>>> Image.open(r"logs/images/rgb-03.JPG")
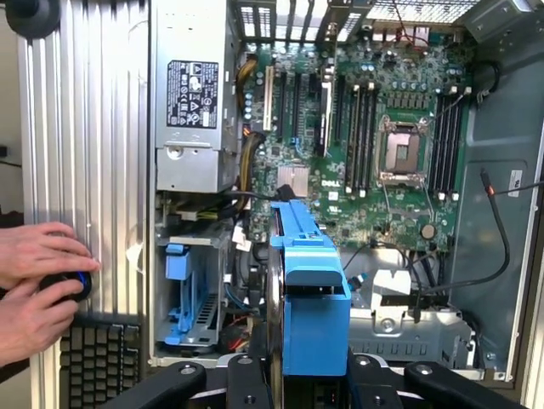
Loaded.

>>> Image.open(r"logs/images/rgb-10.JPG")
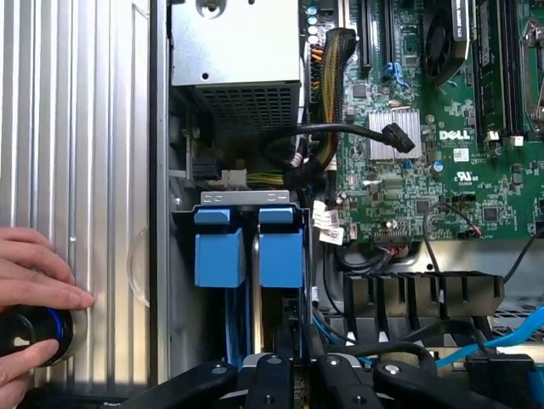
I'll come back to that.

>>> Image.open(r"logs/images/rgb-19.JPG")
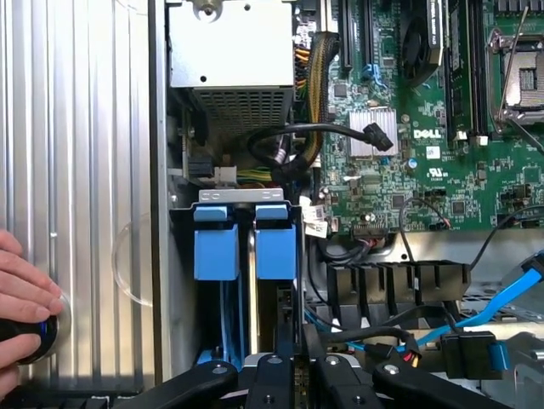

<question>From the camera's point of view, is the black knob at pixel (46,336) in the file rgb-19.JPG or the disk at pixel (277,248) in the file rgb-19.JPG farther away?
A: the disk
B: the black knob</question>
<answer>B</answer>
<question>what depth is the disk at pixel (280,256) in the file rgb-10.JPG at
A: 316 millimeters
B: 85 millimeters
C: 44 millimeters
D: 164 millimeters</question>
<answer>D</answer>
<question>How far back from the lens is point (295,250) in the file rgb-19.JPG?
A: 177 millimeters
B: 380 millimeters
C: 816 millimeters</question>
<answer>A</answer>
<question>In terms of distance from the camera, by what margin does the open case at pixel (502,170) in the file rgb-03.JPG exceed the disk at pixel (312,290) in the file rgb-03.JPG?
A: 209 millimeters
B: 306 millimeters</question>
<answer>B</answer>
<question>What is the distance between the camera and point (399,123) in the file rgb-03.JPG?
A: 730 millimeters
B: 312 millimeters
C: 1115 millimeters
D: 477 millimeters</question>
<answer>D</answer>
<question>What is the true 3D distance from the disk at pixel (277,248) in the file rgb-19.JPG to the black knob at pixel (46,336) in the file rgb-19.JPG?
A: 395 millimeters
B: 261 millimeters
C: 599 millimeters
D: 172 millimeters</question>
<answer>B</answer>
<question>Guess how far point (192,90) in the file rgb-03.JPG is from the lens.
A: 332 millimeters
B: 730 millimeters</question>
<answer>A</answer>
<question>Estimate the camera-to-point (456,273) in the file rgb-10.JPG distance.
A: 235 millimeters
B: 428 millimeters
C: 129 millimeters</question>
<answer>A</answer>
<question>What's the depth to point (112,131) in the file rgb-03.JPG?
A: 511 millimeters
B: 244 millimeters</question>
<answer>A</answer>
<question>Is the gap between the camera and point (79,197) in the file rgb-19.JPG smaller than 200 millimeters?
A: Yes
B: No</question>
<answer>B</answer>
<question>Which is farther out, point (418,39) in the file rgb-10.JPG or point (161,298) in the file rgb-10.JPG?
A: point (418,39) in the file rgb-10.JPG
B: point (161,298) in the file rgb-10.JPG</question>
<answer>A</answer>
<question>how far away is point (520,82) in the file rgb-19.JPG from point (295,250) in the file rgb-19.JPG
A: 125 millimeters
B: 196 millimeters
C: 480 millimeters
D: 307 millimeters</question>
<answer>D</answer>
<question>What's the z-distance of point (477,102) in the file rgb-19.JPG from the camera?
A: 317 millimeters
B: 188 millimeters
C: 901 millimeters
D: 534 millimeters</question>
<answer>A</answer>
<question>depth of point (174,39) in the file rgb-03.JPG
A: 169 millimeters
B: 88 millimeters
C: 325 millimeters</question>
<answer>C</answer>
